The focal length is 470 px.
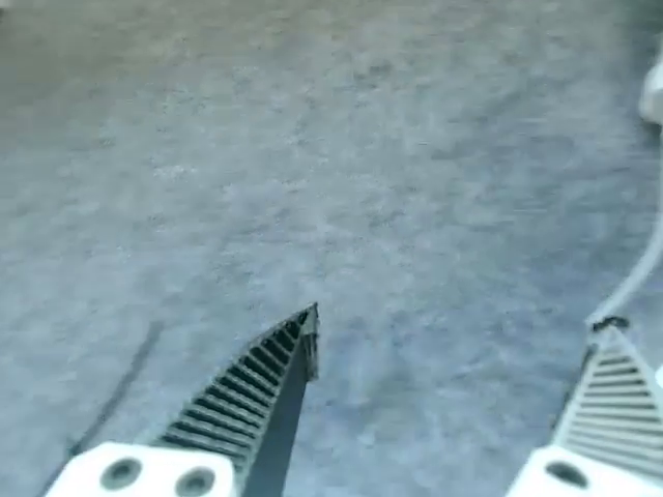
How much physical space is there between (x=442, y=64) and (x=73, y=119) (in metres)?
0.27

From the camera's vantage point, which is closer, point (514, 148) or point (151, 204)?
point (514, 148)

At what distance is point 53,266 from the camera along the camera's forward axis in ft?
0.96

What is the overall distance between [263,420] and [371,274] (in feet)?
0.42

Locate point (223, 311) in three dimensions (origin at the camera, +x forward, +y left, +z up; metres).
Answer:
(0.235, 0.054, -0.032)

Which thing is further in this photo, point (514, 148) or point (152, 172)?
point (152, 172)

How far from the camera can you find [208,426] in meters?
0.09

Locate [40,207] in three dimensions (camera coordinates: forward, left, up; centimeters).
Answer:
(32.0, 19.8, 2.7)

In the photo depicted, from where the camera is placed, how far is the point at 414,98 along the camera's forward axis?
9.69 inches

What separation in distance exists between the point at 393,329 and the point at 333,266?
0.04 meters

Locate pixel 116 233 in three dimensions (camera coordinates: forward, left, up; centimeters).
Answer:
(28.4, 13.0, 0.9)

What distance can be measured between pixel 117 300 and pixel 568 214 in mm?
232

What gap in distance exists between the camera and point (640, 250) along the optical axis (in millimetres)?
179

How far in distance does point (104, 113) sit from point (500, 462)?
0.33 m

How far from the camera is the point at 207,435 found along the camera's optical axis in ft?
0.28

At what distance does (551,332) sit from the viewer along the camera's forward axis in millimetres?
179

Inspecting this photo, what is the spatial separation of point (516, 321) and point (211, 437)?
137mm

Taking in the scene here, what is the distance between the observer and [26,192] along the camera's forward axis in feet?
1.09

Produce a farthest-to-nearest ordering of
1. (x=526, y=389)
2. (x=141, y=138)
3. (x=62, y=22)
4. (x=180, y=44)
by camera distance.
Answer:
(x=62, y=22) → (x=180, y=44) → (x=141, y=138) → (x=526, y=389)

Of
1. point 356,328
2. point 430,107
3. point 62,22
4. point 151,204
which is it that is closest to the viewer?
point 356,328

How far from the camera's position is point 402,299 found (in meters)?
0.20

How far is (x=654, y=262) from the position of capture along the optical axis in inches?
6.93
